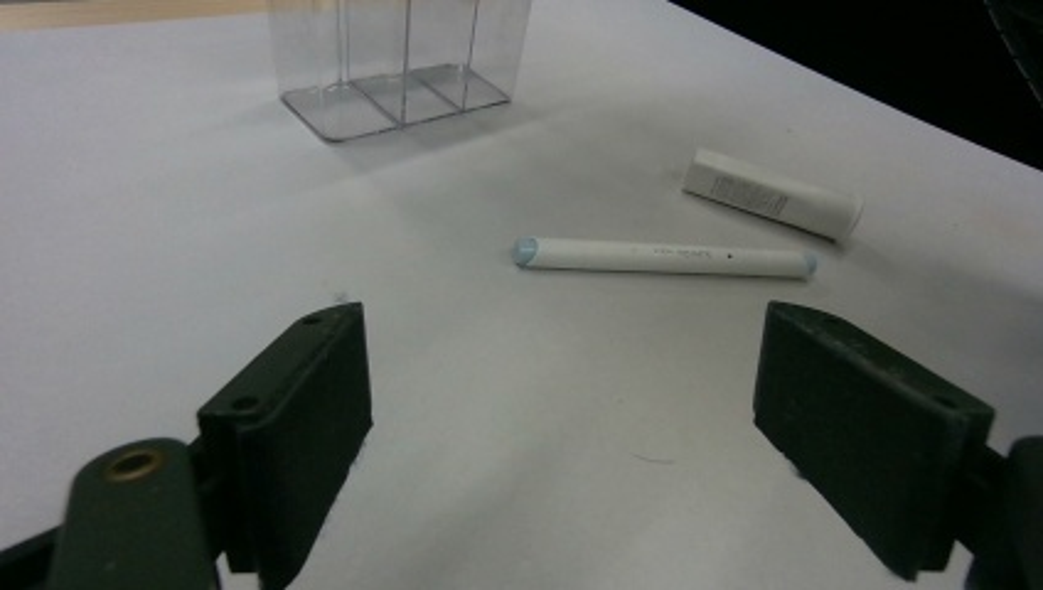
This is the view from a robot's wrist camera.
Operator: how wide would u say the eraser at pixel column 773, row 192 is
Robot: The eraser at pixel column 773, row 192 has a width of 2.3 centimetres.
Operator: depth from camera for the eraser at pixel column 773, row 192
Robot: The camera sees the eraser at pixel column 773, row 192 at a depth of 28.0 centimetres.
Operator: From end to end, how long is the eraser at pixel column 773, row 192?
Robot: Physically, the eraser at pixel column 773, row 192 is about 8.9 centimetres in length.
